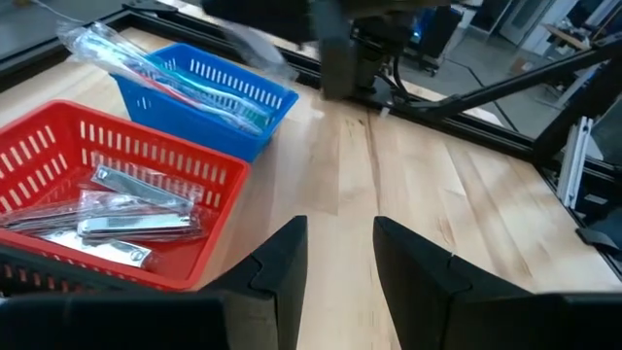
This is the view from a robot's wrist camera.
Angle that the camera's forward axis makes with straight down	51°
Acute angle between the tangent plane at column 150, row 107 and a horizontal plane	87°
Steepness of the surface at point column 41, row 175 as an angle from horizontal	74°
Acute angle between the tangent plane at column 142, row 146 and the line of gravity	10°
